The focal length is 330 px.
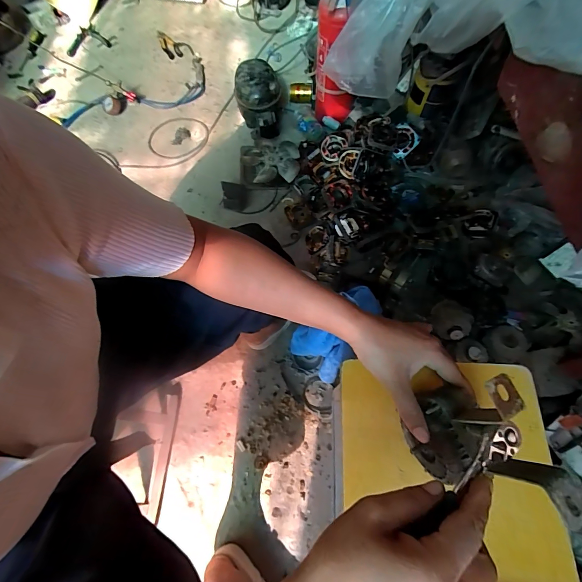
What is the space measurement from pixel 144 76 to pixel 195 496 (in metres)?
1.463

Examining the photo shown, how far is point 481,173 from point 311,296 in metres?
0.943

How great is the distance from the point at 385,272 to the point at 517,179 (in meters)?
0.485

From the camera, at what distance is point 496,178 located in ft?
3.252

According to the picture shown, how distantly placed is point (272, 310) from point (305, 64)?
1.165 meters

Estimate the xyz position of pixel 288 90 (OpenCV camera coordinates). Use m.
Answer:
(-0.008, -0.716, 1.129)

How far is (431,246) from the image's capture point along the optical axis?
913 millimetres

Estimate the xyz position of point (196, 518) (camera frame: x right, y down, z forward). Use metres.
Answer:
(-0.204, 0.493, 0.761)

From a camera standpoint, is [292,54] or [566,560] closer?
[566,560]

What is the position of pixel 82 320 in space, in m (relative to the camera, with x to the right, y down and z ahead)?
(-0.177, 0.024, 0.285)

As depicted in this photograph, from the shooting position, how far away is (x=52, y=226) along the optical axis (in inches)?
8.11

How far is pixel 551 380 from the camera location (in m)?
0.782

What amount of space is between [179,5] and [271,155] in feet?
2.930

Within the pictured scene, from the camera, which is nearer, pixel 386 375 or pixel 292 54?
pixel 386 375

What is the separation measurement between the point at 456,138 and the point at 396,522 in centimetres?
110.1

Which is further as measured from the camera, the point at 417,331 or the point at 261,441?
the point at 261,441

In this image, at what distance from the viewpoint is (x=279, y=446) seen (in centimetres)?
80.5

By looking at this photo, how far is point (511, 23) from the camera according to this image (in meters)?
0.339

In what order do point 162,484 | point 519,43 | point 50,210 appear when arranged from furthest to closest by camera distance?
point 162,484, point 519,43, point 50,210

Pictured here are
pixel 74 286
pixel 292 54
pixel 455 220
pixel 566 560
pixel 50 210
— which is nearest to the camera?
pixel 50 210

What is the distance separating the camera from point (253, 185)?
1038mm

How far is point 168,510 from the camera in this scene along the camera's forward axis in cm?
76.1

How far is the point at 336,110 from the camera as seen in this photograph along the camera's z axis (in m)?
1.063
